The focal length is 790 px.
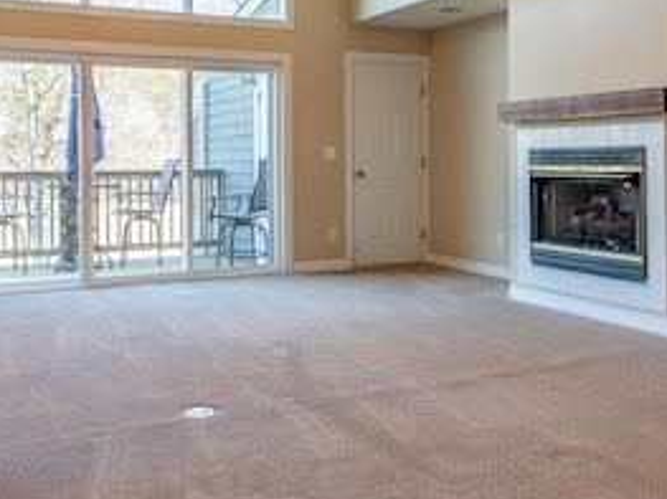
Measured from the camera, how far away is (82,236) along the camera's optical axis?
6.60 metres

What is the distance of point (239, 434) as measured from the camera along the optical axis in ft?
10.8

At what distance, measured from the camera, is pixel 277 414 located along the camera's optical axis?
139 inches

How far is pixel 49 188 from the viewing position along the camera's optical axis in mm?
6587

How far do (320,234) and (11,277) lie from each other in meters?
2.76

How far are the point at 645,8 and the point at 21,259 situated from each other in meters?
5.24

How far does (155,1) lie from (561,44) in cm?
342

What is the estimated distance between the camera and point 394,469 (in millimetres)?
2933

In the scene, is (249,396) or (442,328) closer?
(249,396)

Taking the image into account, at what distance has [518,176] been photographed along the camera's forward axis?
6059mm

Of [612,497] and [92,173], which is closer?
[612,497]

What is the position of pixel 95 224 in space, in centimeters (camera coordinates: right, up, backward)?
(-202, 23, -669)

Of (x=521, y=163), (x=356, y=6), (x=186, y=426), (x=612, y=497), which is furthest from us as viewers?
(x=356, y=6)

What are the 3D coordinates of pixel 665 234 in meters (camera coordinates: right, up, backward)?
(2.04, 0.11, -4.96)

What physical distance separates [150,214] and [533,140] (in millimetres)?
3354

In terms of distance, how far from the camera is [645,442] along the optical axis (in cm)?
322

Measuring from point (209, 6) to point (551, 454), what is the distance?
203 inches

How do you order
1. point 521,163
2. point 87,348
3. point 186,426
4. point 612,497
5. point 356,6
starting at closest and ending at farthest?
point 612,497
point 186,426
point 87,348
point 521,163
point 356,6

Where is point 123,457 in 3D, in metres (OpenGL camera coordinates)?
(-0.78, -0.76, -3.05)

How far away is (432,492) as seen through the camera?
2751 millimetres

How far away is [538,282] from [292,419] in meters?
3.09

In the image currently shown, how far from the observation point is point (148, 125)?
6784mm

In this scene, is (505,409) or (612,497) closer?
(612,497)
